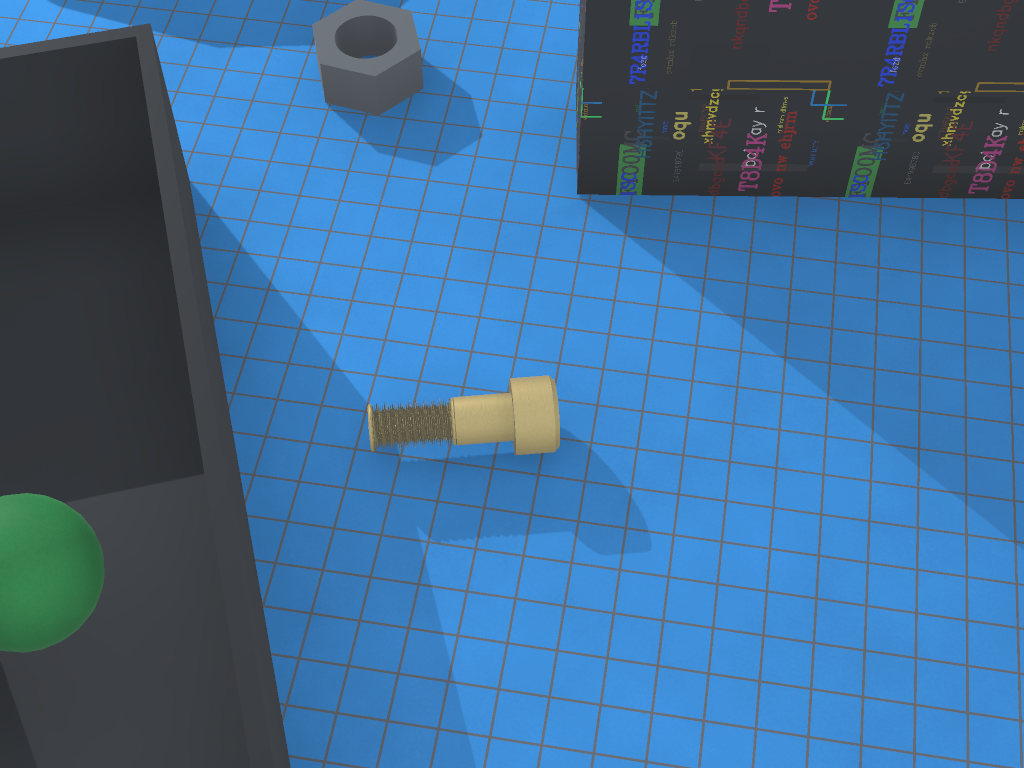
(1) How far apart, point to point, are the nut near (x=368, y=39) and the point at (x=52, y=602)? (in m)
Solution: approx. 0.286 metres
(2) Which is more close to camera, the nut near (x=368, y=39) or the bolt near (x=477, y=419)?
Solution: the bolt
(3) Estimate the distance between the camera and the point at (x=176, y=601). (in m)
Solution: approx. 0.465 metres
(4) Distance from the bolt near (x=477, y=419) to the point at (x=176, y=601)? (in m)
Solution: approx. 0.108 metres
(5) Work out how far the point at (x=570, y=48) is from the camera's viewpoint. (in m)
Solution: approx. 0.611 metres
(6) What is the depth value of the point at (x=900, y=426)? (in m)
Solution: approx. 0.505 metres
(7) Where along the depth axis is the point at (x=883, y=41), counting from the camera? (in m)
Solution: approx. 0.503 metres
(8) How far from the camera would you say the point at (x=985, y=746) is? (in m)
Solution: approx. 0.441 metres
